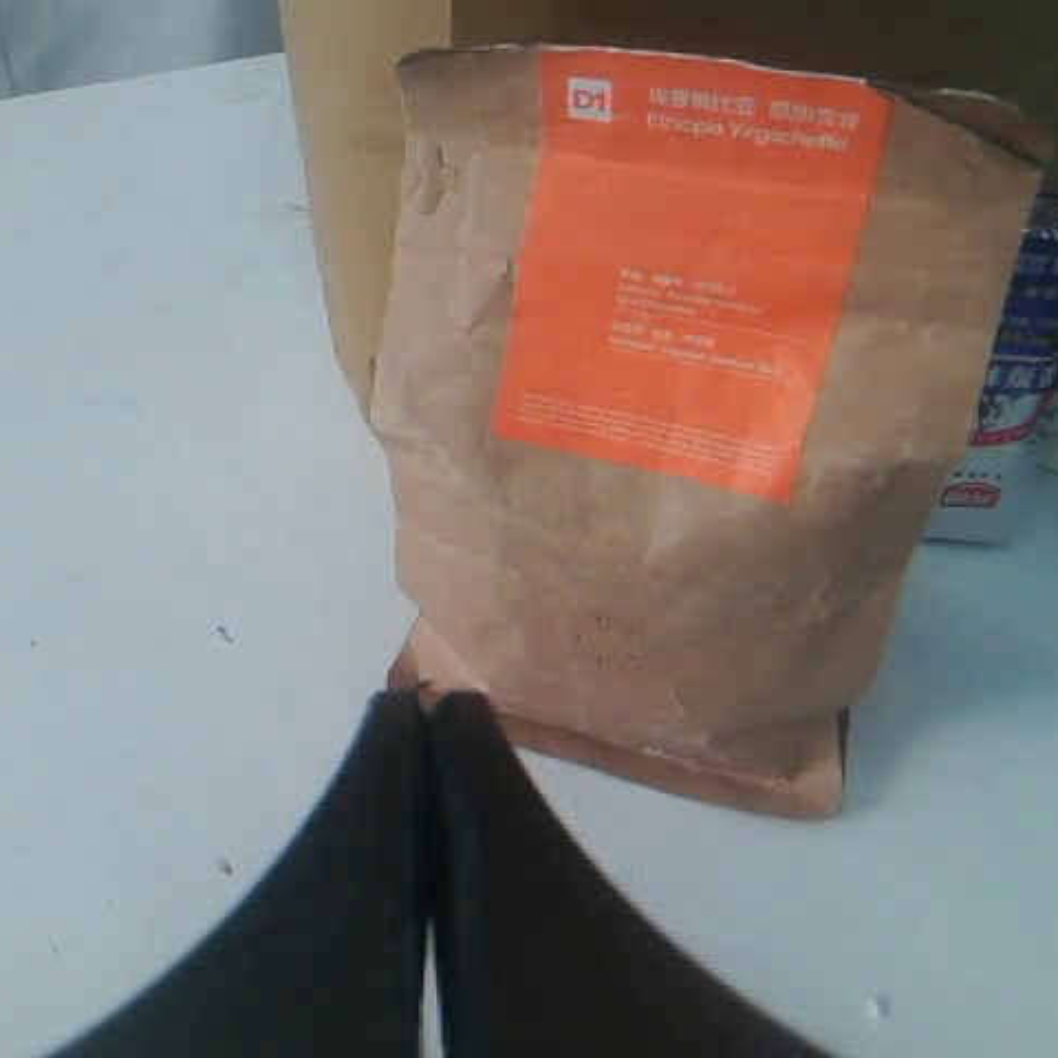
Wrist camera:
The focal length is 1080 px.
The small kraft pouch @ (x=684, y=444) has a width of 0.118 m.
